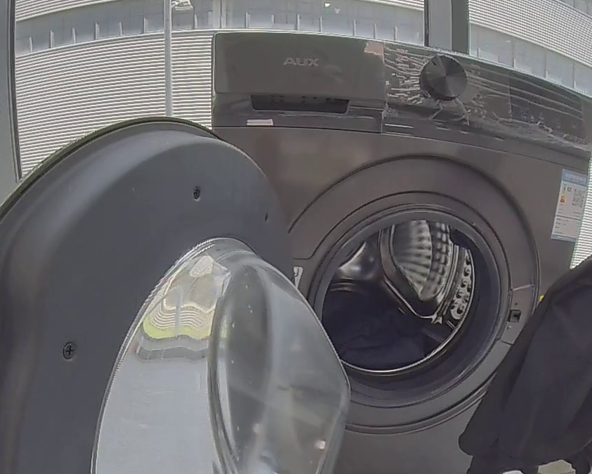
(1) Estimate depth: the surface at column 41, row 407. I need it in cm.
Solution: I'd estimate 11.6 centimeters.
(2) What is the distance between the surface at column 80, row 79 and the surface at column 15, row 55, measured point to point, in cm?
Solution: I'd say 27.8 centimeters.
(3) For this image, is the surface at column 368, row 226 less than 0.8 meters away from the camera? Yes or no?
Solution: yes
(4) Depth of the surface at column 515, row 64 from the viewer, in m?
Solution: Roughly 1.270 meters.
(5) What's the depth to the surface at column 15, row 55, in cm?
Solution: Around 101.7 centimeters.
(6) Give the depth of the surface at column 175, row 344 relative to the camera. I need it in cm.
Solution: Maybe 19.4 centimeters.
